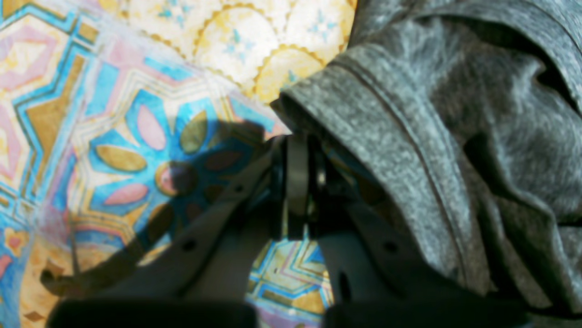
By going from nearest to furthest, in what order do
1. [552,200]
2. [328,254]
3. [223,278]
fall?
[223,278] → [328,254] → [552,200]

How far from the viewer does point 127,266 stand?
10.7 centimetres

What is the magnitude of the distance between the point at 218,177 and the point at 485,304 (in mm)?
94

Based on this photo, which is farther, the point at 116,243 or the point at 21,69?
the point at 116,243

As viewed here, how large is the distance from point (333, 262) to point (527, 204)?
13.8 centimetres

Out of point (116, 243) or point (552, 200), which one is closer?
point (116, 243)

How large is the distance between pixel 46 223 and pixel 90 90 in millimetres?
55

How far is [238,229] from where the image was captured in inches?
2.98

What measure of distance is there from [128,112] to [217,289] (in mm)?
73

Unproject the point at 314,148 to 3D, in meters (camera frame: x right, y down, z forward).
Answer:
(0.007, -0.007, 0.096)

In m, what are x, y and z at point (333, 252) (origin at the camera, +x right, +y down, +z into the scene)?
(0.013, 0.030, 0.086)

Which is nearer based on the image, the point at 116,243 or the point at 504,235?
the point at 116,243

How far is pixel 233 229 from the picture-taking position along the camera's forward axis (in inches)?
2.84

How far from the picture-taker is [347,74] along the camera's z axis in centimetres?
10.5

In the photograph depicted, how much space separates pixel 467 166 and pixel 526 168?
0.113 feet

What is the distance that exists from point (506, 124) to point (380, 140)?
0.247ft

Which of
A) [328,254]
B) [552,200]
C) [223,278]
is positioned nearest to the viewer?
[223,278]

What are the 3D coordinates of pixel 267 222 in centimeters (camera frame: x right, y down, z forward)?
(-1.1, 2.1, 9.2)

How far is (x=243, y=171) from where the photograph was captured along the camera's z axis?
0.296 ft

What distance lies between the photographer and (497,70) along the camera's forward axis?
12.1 cm

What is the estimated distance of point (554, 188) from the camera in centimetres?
14.6

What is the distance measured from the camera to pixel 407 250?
6.2 centimetres

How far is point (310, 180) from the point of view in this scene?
92mm
